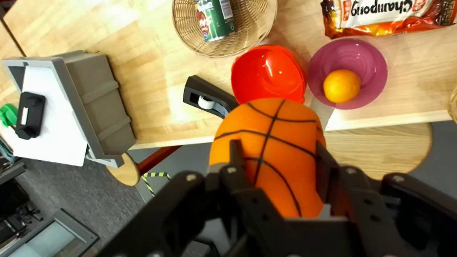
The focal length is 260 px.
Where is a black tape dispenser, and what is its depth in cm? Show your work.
Position in the image: (199, 89)
Opposite edges: (203, 110), (215, 86)
Size in the image = sqrt((215 - 203)**2 + (110 - 86)**2) = 27 px
Physical size ~ 6.2 cm
Depth = focal length * physical size / size in the image = 260 * 6.2 / 27 = 59.7 cm
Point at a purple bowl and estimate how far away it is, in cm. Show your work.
Position in the image: (373, 72)
Opposite edges: (333, 41), (361, 106)
Size in the image = sqrt((361 - 333)**2 + (106 - 41)**2) = 71 px
Physical size ~ 12.1 cm
Depth = focal length * physical size / size in the image = 260 * 12.1 / 71 = 44.3 cm
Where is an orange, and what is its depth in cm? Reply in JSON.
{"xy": [341, 86], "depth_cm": 42.5}
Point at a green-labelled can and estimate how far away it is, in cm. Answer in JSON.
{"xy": [216, 21], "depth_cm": 46.4}
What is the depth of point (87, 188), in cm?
411.9
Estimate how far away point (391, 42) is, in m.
0.408
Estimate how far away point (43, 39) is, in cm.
88.5
